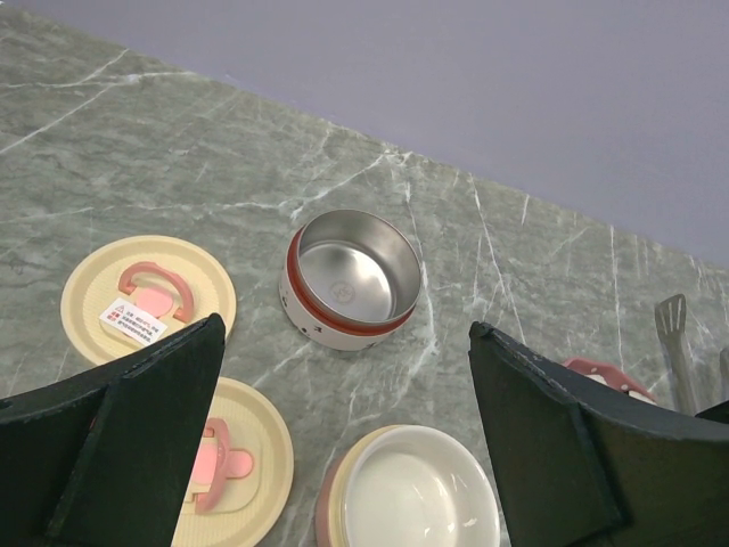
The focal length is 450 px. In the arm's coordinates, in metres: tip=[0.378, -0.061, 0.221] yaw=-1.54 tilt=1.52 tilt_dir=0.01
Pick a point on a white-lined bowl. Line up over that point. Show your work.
White-lined bowl: at (416, 490)
Going straight down, the gripper lands at: (244, 458)
Offset right in the picture ~ 0.128 m
Offset up in the picture ~ -0.008 m
Picture right, in the arm's axes = (cos(yaw), sin(yaw)) = (cos(-1.54), sin(-1.54)) = (0.031, -1.000)
Picture up, in the arm's axes = (-sin(yaw), cos(yaw)) = (1.000, 0.031)
Move = offset right * picture right + offset up * picture up = 0.128 * (0.031, -1.000) + (-0.008) * (1.000, 0.031) = (-0.004, -0.128) m
New position = tip + move = (0.378, -0.061) + (-0.004, -0.128) = (0.374, -0.189) m
Length of the move = sqrt((-0.004)**2 + (-0.128)**2) = 0.128 m
Lined up before the move (within 0.02 m)? 0.128 >= 0.02, so no
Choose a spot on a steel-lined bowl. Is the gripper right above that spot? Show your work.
Steel-lined bowl: at (351, 279)
Going straight down, the gripper lands at: (244, 458)
Offset right in the picture ~ 0.070 m
Offset up in the picture ~ 0.165 m
Picture right, in the arm's axes = (cos(yaw), sin(yaw)) = (cos(-1.54), sin(-1.54)) = (0.031, -1.000)
Picture up, in the arm's axes = (-sin(yaw), cos(yaw)) = (1.000, 0.031)
Move = offset right * picture right + offset up * picture up = 0.070 * (0.031, -1.000) + 0.165 * (1.000, 0.031) = (0.167, -0.065) m
New position = tip + move = (0.378, -0.061) + (0.167, -0.065) = (0.545, -0.126) m
Length of the move = sqrt(0.167**2 + (-0.065)**2) = 0.179 m
Lined up (within 0.02 m)? 0.179 >= 0.02, so no
